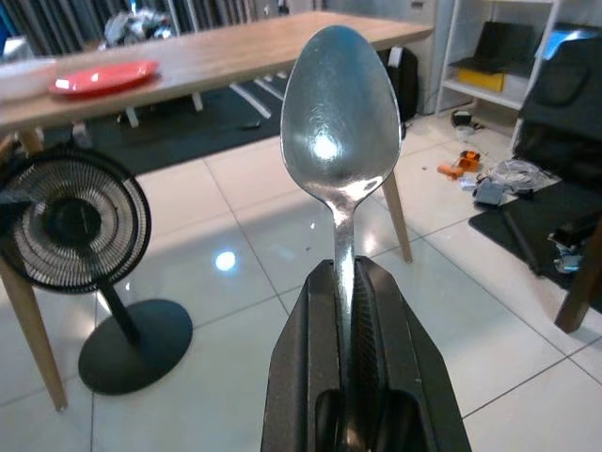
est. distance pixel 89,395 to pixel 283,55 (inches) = 36
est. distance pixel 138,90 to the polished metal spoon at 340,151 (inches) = 26
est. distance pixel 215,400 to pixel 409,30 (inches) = 37
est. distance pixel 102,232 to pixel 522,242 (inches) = 45
